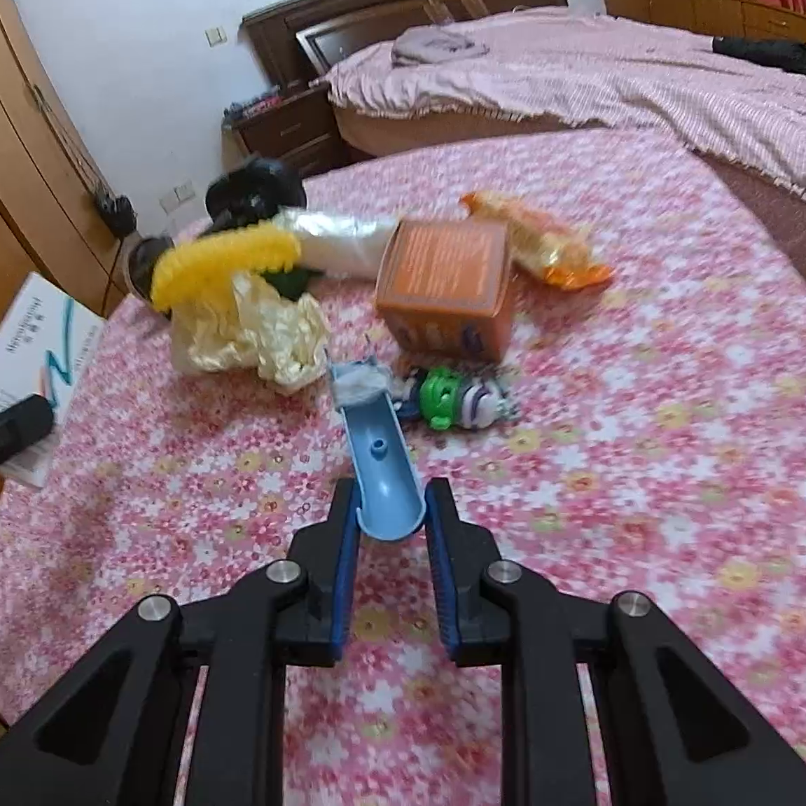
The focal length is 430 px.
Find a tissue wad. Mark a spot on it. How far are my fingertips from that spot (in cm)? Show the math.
Where the fingertips would meet: at (393, 500), depth: about 12.9 cm
Tissue wad: at (269, 333), depth: about 19.0 cm
Forward = object depth - fingertip depth = 19.0 - 12.9 = 6.1 cm
Right of the fingertips: about -5.6 cm
Down from the fingertips: about -5.9 cm
Distance = sqrt(forward^2 + right^2 + down^2) = sqrt(6.1^2 + (-5.6)^2 + (-5.9)^2) = 10.2 cm
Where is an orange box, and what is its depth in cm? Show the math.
Pixel: (444, 292)
Edge pixels: (377, 279), (513, 293)
Size in the image = sqrt((513 - 377)^2 + (293 - 279)^2) = 137 px
Physical size: about 5.3 cm
Distance from the camera = focal length * physical size / size in the image = 430 * 5.3 / 137 = 16.6 cm
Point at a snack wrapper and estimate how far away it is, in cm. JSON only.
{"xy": [549, 248], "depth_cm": 18.0}
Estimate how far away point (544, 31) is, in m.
1.336
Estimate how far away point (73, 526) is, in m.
0.199
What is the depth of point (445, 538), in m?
0.090
